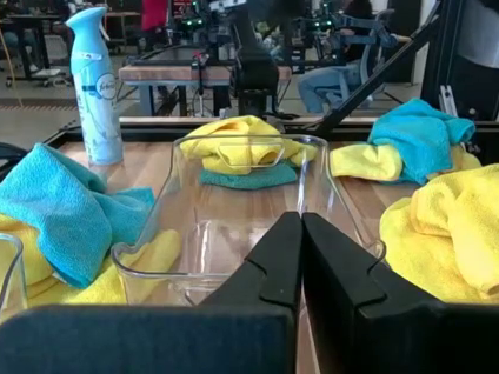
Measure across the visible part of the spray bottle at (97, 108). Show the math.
True size ≈ 23.9 cm
Opposite edges: (84, 11), (105, 165)
Apparent size = √((105 − 84)² + (165 − 11)²) = 155 px
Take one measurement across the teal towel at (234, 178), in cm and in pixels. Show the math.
True size ≈ 14.1 cm
Opposite edges: (201, 182), (295, 173)
Apparent size = √((295 − 201)² + (182 − 173)²) = 94 px
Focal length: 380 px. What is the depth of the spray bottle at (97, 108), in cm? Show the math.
Depth = focal length × true size ÷ apparent size = 380 × 23.9 ÷ 155 = 58.6 cm
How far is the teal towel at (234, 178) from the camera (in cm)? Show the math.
Depth = focal length × true size ÷ apparent size = 380 × 14.1 ÷ 94 = 57.0 cm
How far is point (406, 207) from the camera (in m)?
0.40
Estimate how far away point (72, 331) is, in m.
0.03
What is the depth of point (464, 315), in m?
0.04
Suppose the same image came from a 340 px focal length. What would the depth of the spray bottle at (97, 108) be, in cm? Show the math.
Depth = focal length × true size ÷ apparent size = 340 × 23.9 ÷ 155 = 52.4 cm
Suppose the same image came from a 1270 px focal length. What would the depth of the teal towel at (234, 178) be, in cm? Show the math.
Depth = focal length × true size ÷ apparent size = 1270 × 14.1 ÷ 94 = 190.5 cm
